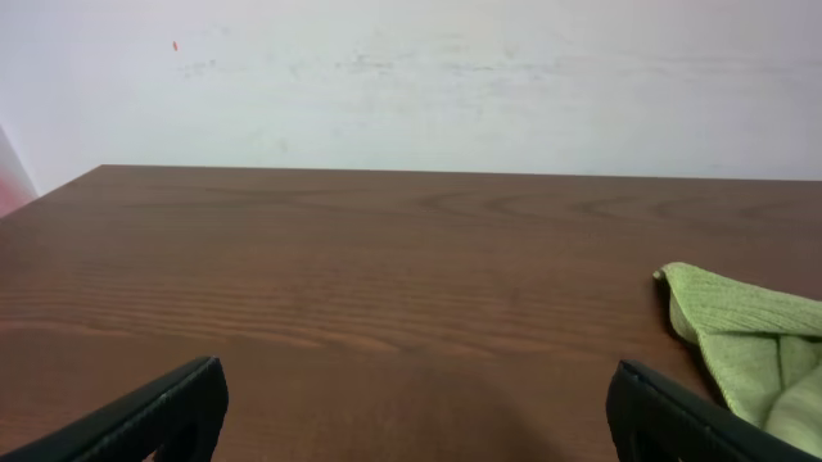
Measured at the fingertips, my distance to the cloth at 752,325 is 37.1 cm.
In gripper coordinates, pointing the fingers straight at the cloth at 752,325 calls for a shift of 27.7 cm to the right and 14.5 cm down.
